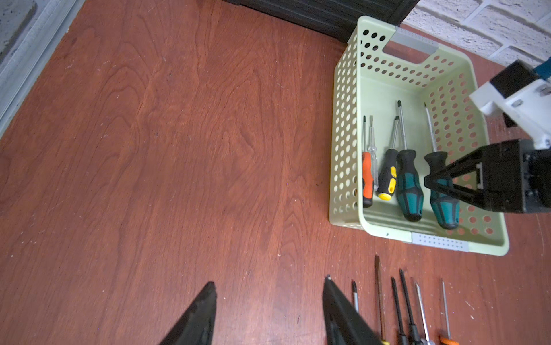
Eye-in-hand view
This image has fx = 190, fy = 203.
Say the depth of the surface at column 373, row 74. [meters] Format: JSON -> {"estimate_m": 0.366}
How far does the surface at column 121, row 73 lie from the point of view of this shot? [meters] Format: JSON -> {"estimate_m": 0.278}
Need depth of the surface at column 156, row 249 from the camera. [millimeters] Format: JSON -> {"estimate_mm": 231}
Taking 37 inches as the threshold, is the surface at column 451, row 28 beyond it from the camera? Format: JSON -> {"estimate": false}
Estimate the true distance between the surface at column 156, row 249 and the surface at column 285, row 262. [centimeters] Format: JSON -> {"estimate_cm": 16.1}
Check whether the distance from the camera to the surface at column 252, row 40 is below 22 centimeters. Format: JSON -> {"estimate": false}
